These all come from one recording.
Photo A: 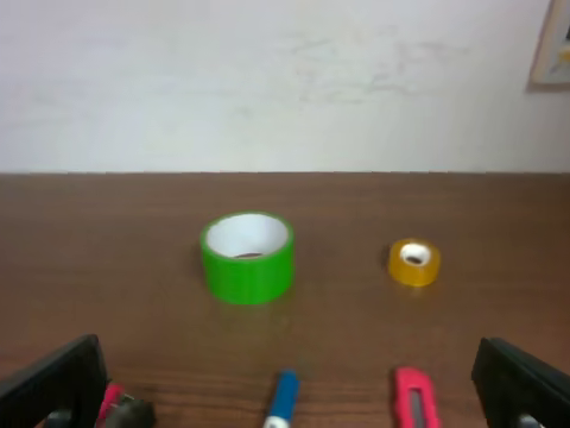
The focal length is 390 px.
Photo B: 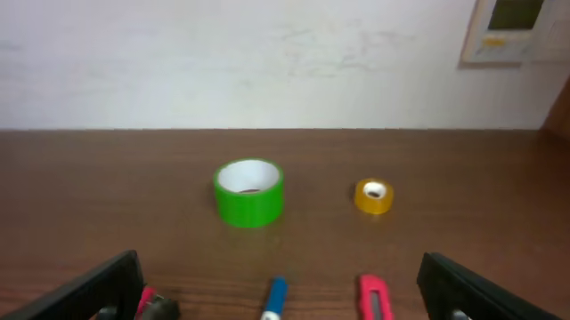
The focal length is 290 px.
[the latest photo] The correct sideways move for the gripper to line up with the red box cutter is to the right.
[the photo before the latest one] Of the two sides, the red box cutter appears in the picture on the right.
